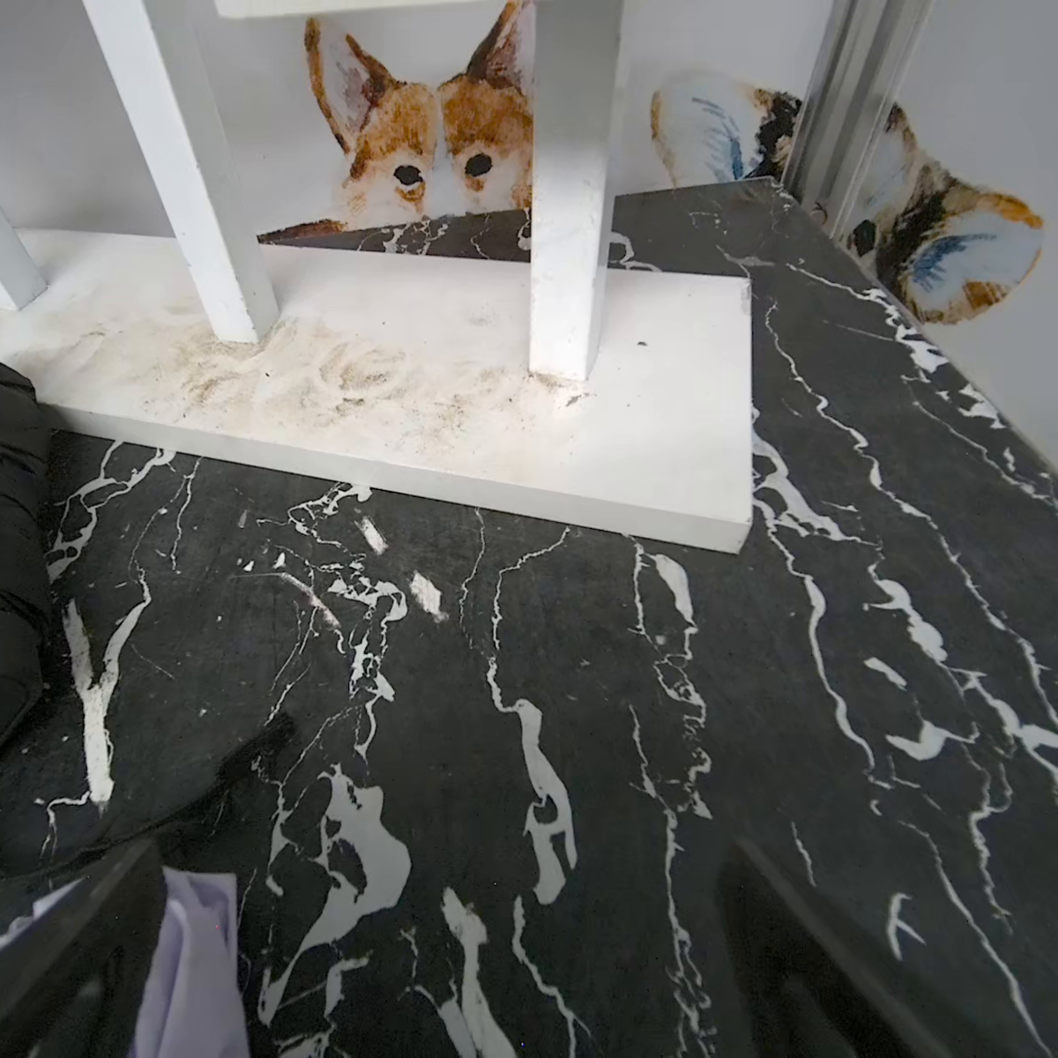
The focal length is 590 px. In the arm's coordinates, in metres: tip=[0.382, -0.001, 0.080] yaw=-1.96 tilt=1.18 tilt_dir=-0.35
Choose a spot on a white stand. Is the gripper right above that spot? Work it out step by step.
White stand: at (147, 38)
Spot straight below the gripper: (473, 952)
Gap right in the picture ≈ -0.103 m
Gap up in the picture ≈ 0.239 m
Picture right, in the arm's axes = (cos(yaw), sin(yaw)) = (cos(-1.96), sin(-1.96)) = (-0.379, -0.925)
Picture up, in the arm's axes = (-sin(yaw), cos(yaw)) = (0.925, -0.379)
Move = gap right · picture right + gap up · picture up = -0.103 · (-0.379, -0.925) + 0.239 · (0.925, -0.379) = (0.260, 0.005) m
Goal = tip + move = (0.382, -0.001) + (0.260, 0.005) = (0.642, 0.004) m
Length of the move = √(0.260² + 0.005²) = 0.260 m
Lined up (within 0.02 m)? 0.260 ≥ 0.02, so no
